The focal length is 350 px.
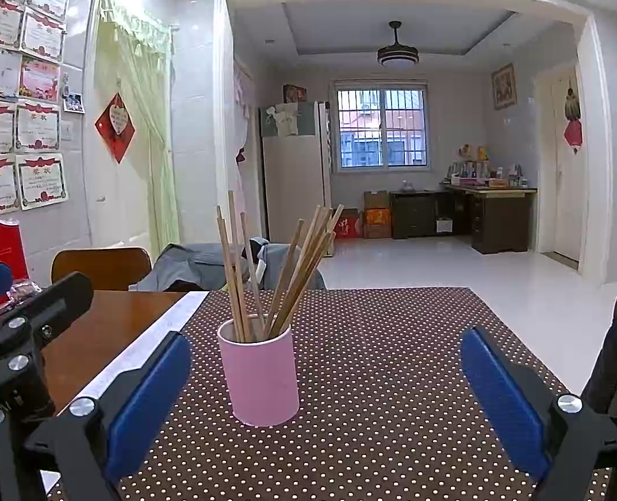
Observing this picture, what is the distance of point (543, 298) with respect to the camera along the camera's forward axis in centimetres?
214.5

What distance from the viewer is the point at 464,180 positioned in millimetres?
4216

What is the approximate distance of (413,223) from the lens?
4.417m

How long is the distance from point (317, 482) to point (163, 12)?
8.616 feet

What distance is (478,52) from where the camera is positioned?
3506mm

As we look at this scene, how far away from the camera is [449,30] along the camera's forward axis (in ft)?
10.366

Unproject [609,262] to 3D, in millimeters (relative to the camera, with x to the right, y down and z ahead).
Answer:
(2417, 136, 2110)

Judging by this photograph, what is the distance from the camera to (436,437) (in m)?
0.312

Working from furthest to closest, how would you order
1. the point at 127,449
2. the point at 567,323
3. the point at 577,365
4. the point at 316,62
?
the point at 316,62 > the point at 567,323 > the point at 577,365 > the point at 127,449

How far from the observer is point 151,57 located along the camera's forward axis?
182.5cm

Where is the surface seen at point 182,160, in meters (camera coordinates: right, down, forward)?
(-0.869, -0.607, 2.285)

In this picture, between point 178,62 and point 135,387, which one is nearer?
point 135,387

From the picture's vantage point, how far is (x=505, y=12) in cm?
248.9

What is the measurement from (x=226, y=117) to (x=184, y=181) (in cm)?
53.4

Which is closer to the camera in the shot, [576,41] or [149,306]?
[149,306]

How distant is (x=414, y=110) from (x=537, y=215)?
2.233m

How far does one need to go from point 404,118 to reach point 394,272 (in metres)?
2.437

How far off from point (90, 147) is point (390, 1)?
2.832 m

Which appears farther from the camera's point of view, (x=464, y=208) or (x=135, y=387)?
(x=464, y=208)

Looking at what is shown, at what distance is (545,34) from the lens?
247.0cm

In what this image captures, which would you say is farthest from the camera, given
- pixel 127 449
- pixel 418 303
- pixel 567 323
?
pixel 567 323

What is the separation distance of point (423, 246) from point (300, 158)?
1.716 m

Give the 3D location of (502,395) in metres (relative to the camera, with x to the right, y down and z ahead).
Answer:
(0.052, 0.040, 0.081)
